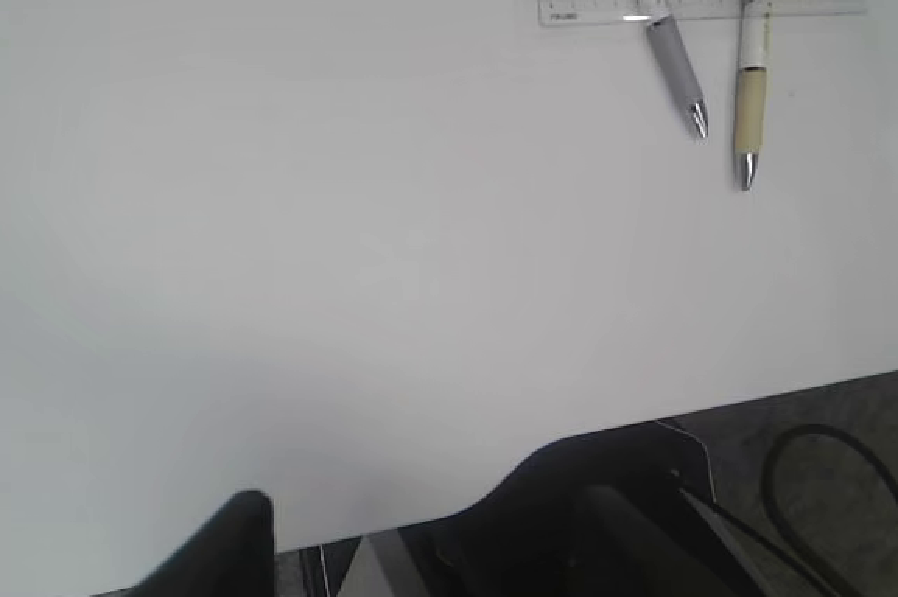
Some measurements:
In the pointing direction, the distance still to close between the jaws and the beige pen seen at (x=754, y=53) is 27.6 centimeters.
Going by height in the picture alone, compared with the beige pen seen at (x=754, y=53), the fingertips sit lower.
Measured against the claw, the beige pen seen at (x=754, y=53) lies right.
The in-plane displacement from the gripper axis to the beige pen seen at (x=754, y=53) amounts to 15.3 centimeters right and 7.0 centimeters up.
